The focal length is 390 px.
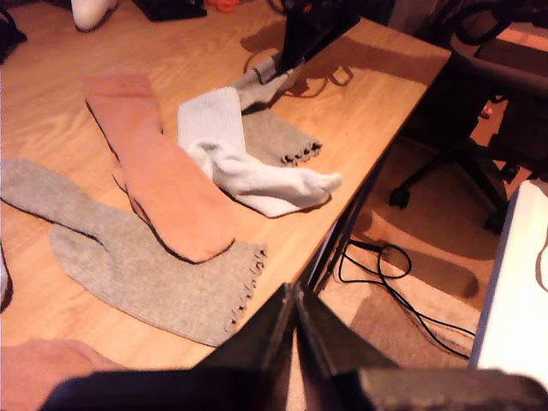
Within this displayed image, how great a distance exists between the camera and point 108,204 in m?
0.328

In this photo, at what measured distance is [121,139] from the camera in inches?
13.73

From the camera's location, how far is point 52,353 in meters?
0.228

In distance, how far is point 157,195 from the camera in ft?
1.022

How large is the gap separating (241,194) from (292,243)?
63mm

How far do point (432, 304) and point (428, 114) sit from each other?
2.697ft

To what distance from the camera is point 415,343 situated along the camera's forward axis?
43.31 inches

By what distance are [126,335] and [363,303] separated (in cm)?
99.1

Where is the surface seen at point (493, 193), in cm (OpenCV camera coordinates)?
(83.1, -6.7, 151.5)

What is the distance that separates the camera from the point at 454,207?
1.534 meters

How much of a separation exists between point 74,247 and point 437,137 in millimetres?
1592

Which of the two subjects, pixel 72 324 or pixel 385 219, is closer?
pixel 72 324

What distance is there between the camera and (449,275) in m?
1.302

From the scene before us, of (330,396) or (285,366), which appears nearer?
(330,396)

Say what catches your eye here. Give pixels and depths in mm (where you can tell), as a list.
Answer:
- white ribbed sock (232, 145)
- grey frilly-cuffed sock (138, 266): 289 mm
- office chair (476, 110): 1415 mm
- salmon sock (158, 171): 325 mm

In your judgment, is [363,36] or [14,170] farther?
[363,36]

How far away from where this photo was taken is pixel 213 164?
0.341 meters

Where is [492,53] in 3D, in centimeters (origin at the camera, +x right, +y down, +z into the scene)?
(63.7, -46.9, 116.4)
